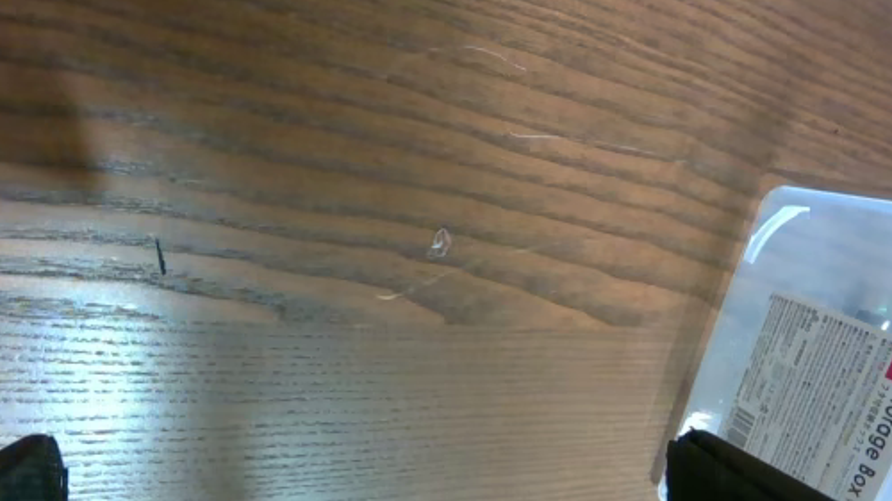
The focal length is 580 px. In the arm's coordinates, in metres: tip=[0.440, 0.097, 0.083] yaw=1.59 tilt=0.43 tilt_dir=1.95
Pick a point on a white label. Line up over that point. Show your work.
White label: at (837, 386)
Spot straight below the gripper: (267, 280)
Gap right in the image ~ 0.185 m
Gap up in the image ~ -0.044 m
Image right, in the arm's axes = (cos(yaw), sin(yaw)) = (cos(1.59), sin(1.59)) = (-0.019, 1.000)
Image up, in the arm's axes = (-sin(yaw), cos(yaw)) = (-1.000, -0.019)
Move = gap right * image right + gap up * image up = 0.185 * (-0.019, 1.000) + (-0.044) * (-1.000, -0.019) = (0.040, 0.186) m
Goal = tip + move = (0.440, 0.097) + (0.040, 0.186) = (0.480, 0.283) m
Length of the move = sqrt(0.040**2 + 0.186**2) = 0.190 m
Lined up to begin with (within 0.02 m)? 0.190 >= 0.02, so no
